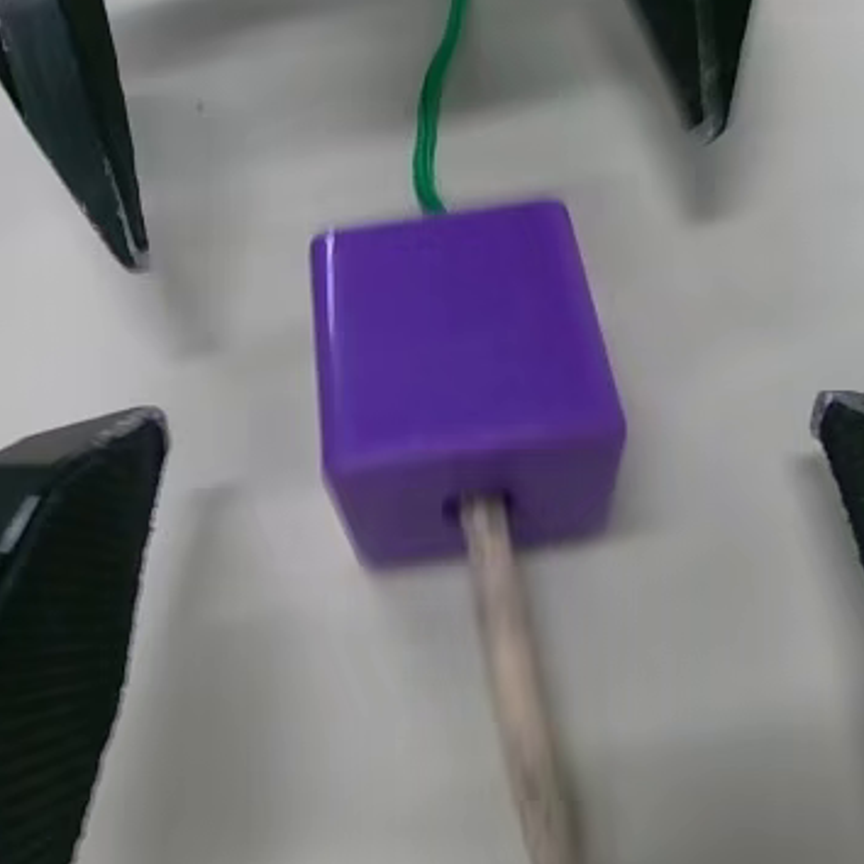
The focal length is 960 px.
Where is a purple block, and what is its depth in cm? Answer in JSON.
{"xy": [464, 381], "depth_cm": 9.3}
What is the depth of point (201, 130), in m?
0.15
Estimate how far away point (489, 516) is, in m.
0.10
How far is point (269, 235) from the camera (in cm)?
13.5
